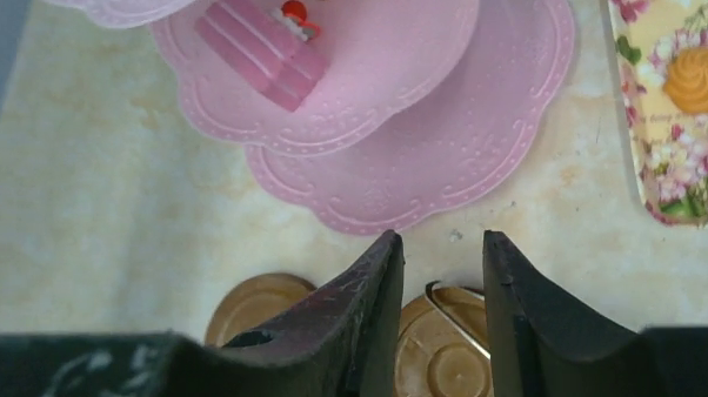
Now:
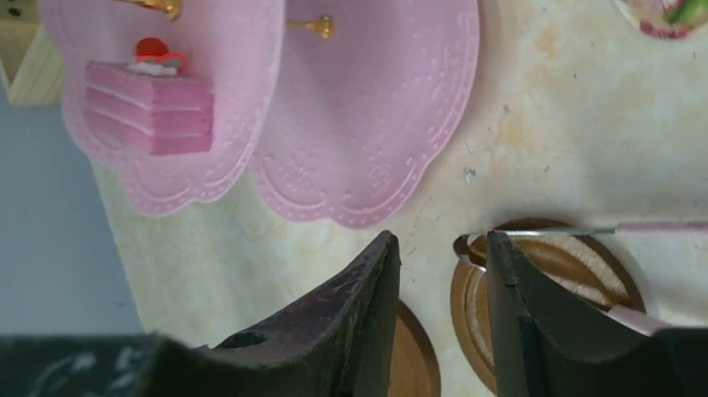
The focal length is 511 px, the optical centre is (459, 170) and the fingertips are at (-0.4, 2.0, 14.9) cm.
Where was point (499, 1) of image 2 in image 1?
[547, 127]
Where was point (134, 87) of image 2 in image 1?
[277, 35]
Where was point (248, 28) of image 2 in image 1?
[393, 47]
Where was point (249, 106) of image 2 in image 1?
[361, 103]
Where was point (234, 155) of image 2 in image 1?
[325, 131]
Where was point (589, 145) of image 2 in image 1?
[564, 261]
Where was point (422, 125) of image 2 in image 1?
[440, 180]
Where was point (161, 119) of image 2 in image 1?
[286, 71]
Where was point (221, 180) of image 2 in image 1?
[304, 144]
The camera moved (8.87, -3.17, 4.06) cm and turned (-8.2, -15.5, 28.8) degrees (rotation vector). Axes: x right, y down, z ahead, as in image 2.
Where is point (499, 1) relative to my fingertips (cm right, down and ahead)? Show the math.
In image 1: (547, 127)
Lens distortion: small
Without the rotation = (547, 127) rotated by (8.2, 15.5, -28.8) degrees = (643, -30)
Parallax in x = 643 − 499 = 144 px
Pixels from centre = 643 − 459 = 184 px
Depth = (focal length × move right − pixels from centre × move ahead) ÷ parallax = (511 × 8.87 − 184 × 4.06) ÷ 144 = (4532.57 − 747.04) ÷ 144 = 3785.53 ÷ 144 = 26.3 cm
Right of the camera = (x − centre x) × depth ÷ focal length = (499 − 459) × 26.3 ÷ 511 = 2.1 cm
Down from the camera = (y − centre y) × depth ÷ focal length = (1 − 170) × 26.3 ÷ 511 = -8.7 cm
Offset = (right, down, depth) − fingertips = (2.1, -8.7, 26.3) − (-0.4, 2.0, 14.9) = (2.5, -10.7, 11.4) cm
Would closing now pinch that exact spot? no
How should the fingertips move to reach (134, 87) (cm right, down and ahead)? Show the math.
In image 1: (277, 35)
Lens distortion: small
Without the rotation = (277, 35) rotated by (8.2, 15.5, -28.8) degrees = (356, 38)
Parallax in x = 356 − 134 = 222 px
Pixels from centre = 356 − 459 = -103 px
Depth = (focal length × move right − pixels from centre × move ahead) ÷ parallax = (511 × 8.87 − (-103) × 4.06) ÷ 222 = (4532.57 − (-418.18)) ÷ 222 = 4950.75 ÷ 222 = 22.3 cm
Right of the camera ≈ -14.4 cm
Down from the camera ≈ -3.7 cm
Offset = (right, down, depth) − fingertips = (-14.4, -3.7, 22.3) − (-0.4, 2.0, 14.9) = (-14.0, -5.7, 7.4) cm
Would closing now pinch that exact spot? no
